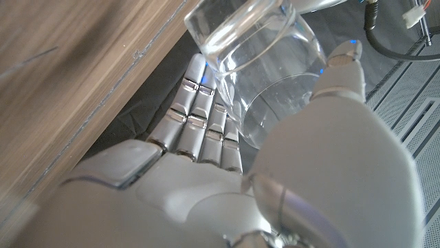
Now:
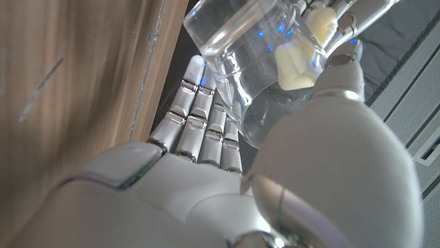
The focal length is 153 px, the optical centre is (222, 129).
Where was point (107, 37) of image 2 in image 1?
[101, 43]
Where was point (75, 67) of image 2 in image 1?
[63, 56]
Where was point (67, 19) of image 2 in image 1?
[78, 24]
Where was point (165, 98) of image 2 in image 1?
[129, 108]
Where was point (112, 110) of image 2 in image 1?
[72, 101]
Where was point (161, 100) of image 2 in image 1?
[123, 109]
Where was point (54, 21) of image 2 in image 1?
[68, 22]
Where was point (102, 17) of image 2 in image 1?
[104, 29]
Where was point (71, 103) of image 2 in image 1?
[41, 83]
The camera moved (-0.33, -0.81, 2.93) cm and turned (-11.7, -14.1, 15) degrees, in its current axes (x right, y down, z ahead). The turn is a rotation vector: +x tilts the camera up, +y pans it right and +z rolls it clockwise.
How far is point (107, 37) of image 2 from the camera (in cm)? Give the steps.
In image 1: (101, 43)
Lens distortion: small, but non-square pixels can throw off triangulation
Depth ≈ 12.2 cm
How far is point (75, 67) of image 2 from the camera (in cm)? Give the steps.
In image 1: (63, 56)
Lens distortion: small, but non-square pixels can throw off triangulation
Depth ≈ 10.0 cm
